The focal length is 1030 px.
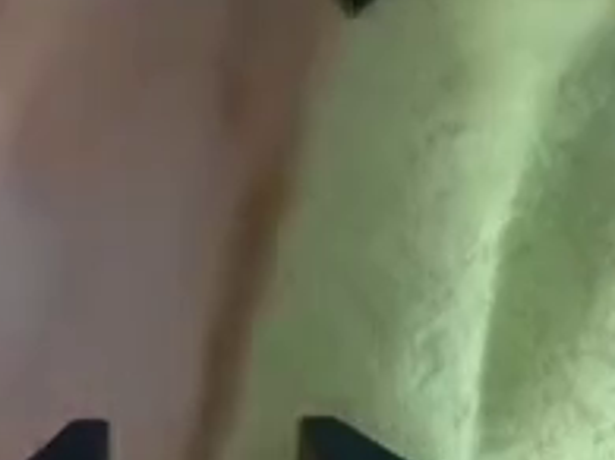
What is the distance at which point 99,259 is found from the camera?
147 millimetres

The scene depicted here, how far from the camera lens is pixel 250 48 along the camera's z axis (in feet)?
0.58

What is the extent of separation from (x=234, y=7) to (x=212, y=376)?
0.216 ft

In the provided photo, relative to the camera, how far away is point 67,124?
153 millimetres

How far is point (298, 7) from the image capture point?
185 mm

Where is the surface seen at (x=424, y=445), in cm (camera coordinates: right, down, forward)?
(1.5, 2.9, 14.2)

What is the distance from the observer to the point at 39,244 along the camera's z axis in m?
0.14

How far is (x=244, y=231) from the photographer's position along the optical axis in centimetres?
16.2

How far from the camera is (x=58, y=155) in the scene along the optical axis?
150 mm

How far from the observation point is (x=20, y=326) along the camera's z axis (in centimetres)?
13.8

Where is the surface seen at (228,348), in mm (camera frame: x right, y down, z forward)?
(-12, 18, 153)

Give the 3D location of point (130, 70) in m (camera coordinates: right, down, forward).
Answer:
(-0.028, -0.025, 0.162)

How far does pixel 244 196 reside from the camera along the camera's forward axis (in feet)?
0.54
